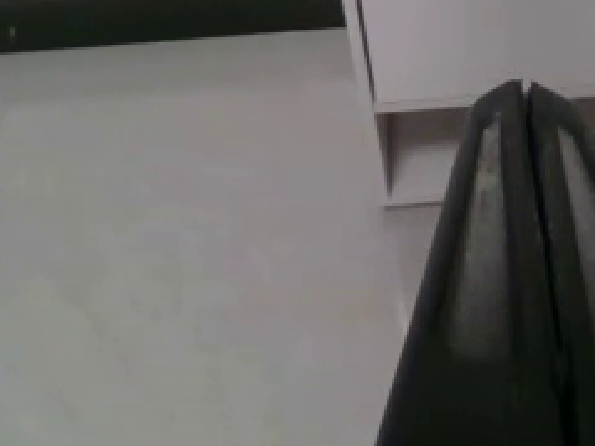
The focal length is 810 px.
The estimated depth of the point at [368, 80] from the camera is 559 millimetres.
The estimated distance from the point at [368, 80] to the point at [23, 263] is 343 millimetres.
The depth of the point at [23, 263] is 725 millimetres.
